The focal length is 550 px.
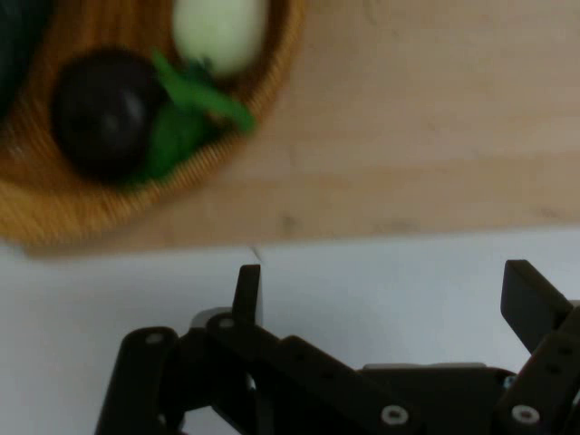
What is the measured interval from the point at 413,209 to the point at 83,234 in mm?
216

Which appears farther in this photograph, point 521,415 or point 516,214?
point 516,214

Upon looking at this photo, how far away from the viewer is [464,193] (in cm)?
36.3

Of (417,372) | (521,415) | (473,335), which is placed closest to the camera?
(521,415)

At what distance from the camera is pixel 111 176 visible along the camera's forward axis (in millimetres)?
357

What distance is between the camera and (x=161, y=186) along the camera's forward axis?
35.0 centimetres

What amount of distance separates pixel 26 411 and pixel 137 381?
0.306 metres

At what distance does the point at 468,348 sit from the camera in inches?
13.31

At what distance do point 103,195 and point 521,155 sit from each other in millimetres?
276

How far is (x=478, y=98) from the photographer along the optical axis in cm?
37.7

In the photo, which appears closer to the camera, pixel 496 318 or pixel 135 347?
pixel 135 347

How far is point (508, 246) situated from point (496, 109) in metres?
0.095

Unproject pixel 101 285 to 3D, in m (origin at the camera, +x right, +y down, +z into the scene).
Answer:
(-0.131, 0.047, 0.380)

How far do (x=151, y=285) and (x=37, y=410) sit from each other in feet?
0.357

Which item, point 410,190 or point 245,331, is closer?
point 245,331

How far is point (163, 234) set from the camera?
0.383 m

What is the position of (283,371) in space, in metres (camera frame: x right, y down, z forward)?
(-0.002, 0.032, 0.112)

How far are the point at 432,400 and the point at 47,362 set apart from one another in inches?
13.06

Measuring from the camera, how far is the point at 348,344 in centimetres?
34.8

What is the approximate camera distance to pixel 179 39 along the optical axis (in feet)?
1.119

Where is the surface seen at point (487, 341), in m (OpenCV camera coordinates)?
(0.120, 0.076, 0.338)

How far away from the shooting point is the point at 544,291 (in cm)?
15.5

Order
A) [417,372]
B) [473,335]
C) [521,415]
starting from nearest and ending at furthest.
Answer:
[521,415]
[417,372]
[473,335]
